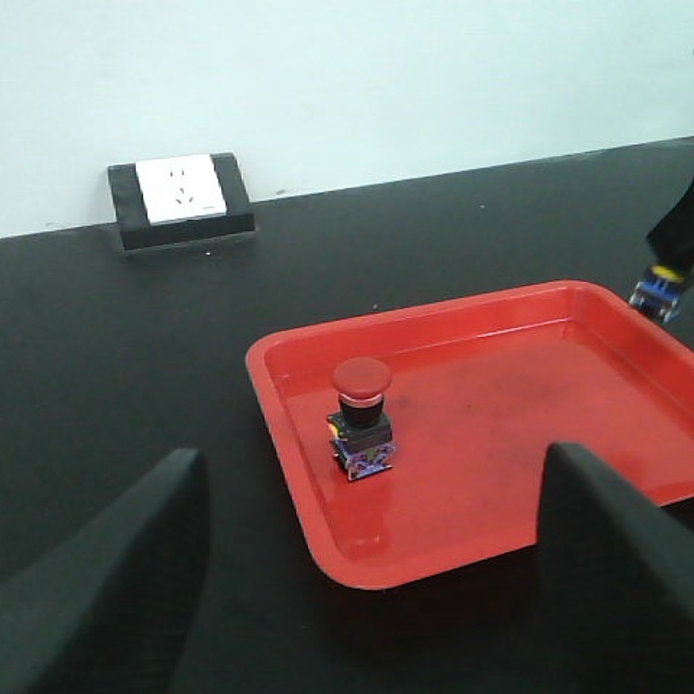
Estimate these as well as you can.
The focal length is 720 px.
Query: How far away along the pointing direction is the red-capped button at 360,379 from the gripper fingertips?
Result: I'd say 30.4 cm.
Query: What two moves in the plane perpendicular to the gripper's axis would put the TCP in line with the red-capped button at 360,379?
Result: Go 0.9 cm left and 13.1 cm down.
